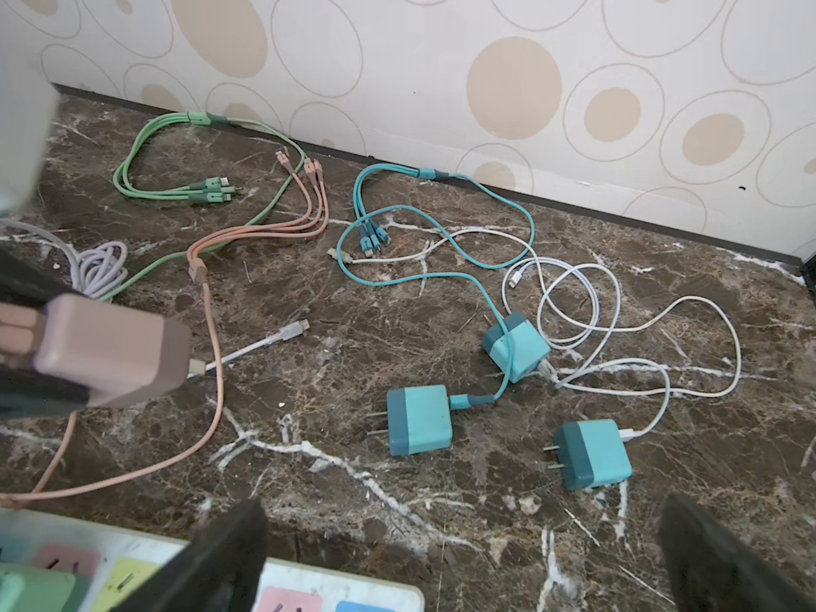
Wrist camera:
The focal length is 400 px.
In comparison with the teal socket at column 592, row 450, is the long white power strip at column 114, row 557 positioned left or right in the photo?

Left.

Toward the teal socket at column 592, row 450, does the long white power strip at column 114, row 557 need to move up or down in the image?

Up.

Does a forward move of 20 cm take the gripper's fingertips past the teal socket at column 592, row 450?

Yes.

